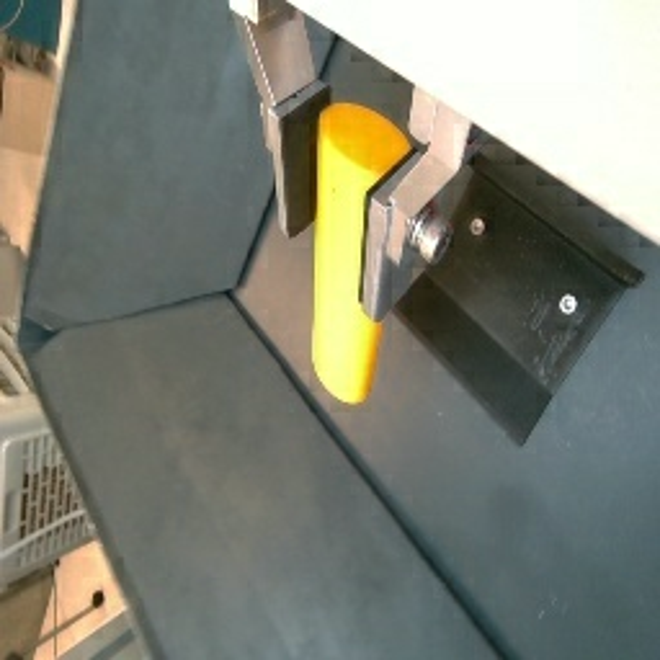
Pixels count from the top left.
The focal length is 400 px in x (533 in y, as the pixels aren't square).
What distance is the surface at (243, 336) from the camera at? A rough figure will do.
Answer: 44 centimeters
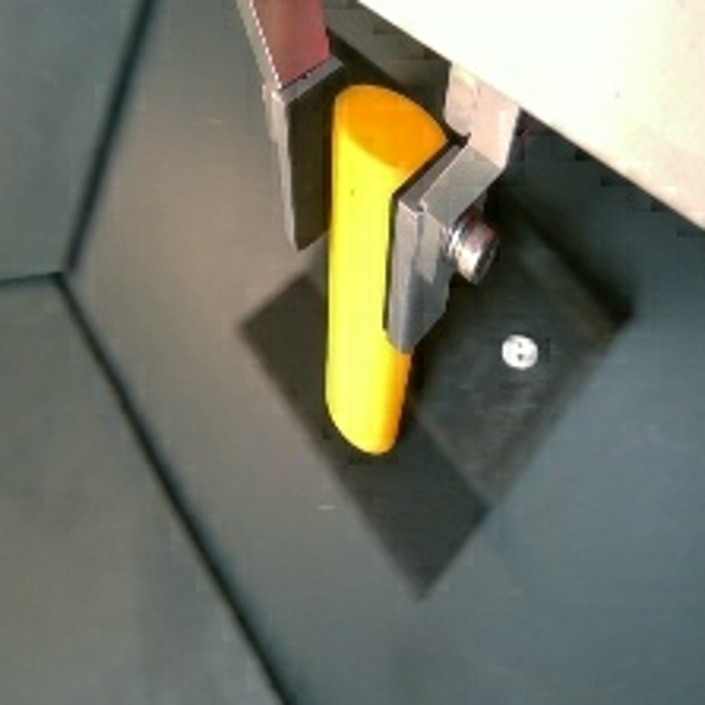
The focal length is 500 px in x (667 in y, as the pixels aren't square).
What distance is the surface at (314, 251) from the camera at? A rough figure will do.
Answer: 24 centimeters
